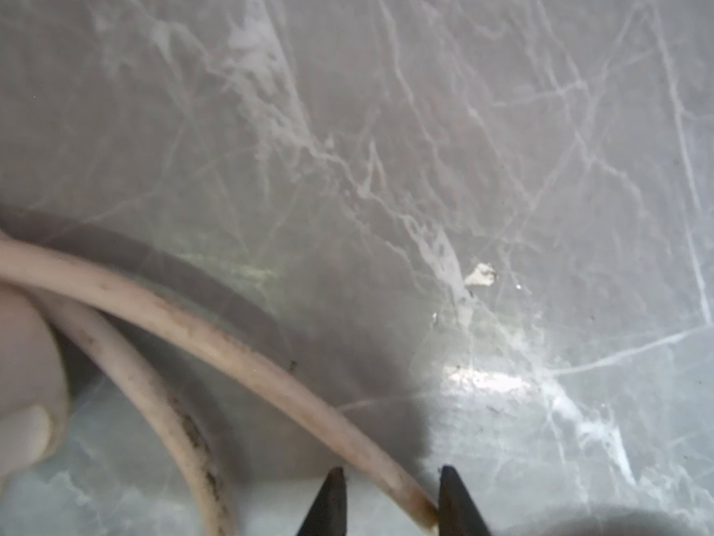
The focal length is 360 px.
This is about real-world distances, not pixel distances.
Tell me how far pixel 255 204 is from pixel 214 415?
0.171 feet

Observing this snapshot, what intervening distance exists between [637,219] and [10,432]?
0.471 feet

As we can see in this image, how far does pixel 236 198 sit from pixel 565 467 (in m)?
0.118

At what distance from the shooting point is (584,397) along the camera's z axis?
0.099 metres

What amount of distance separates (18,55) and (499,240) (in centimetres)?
10.8

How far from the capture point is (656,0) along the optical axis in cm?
7.8

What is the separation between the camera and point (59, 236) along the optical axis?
88mm

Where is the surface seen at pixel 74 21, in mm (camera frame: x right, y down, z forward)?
(-55, -45, 79)

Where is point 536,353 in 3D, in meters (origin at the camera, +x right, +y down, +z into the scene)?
(0.050, 0.022, 0.096)

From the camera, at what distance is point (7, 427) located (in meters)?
0.073

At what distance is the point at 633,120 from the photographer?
0.083 metres

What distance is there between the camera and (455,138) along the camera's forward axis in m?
0.084

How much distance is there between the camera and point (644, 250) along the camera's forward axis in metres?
0.090

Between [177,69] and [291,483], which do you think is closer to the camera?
[177,69]

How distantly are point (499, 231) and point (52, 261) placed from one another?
0.313 ft

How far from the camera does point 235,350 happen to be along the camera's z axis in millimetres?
81

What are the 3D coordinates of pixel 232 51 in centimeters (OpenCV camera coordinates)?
(-2.5, -4.2, 8.0)

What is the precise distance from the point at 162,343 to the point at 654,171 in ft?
0.424

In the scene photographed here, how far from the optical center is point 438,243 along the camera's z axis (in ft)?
0.292

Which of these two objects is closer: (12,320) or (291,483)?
(12,320)
